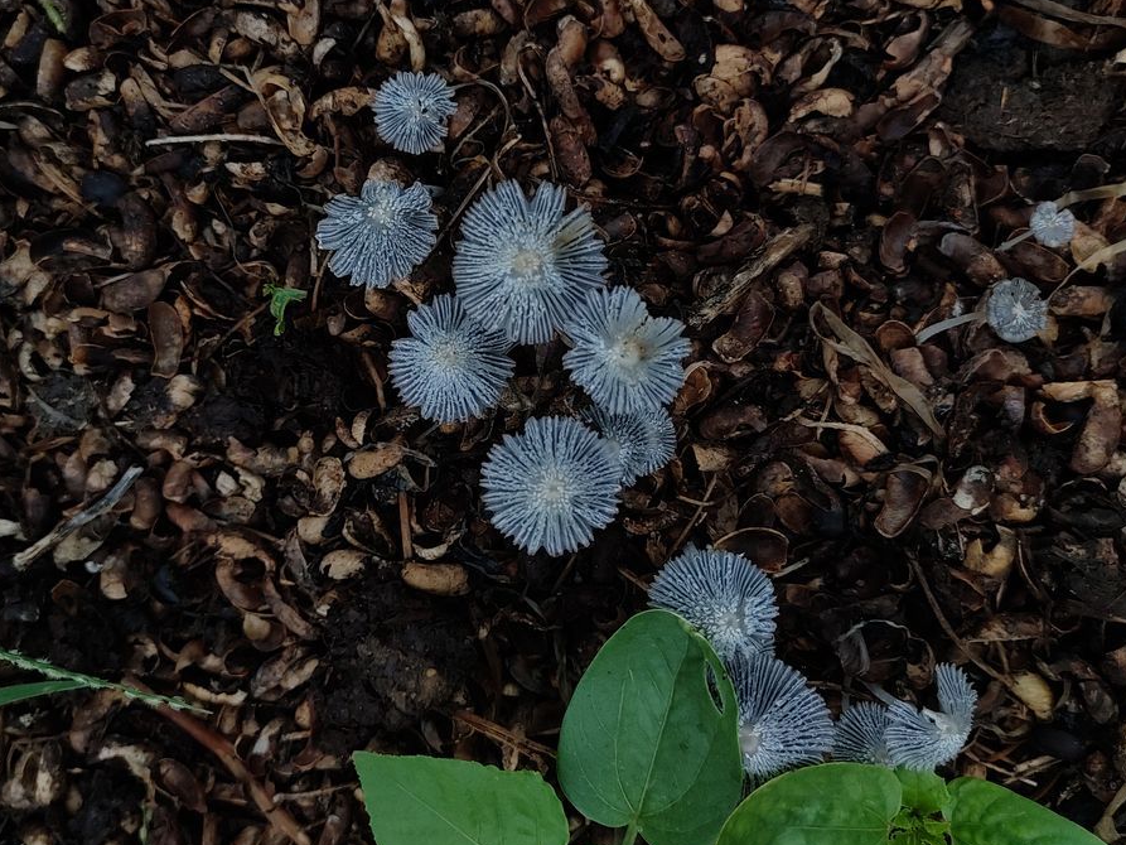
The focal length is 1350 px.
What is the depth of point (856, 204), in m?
0.250
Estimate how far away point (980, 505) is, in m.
0.242
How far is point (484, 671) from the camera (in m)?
0.253
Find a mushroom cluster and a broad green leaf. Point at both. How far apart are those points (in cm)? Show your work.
Mushroom cluster: at (502, 312), depth ≈ 23.2 cm
Broad green leaf: at (656, 738), depth ≈ 22.1 cm
Gap in the image plane ≈ 7.4 cm
Depth gap = 23.2 − 22.1 = 1.1 cm
Distance = √(gap in the image plane² + depth gap²) = √(7.4² + 1.1²) = 7.5 cm
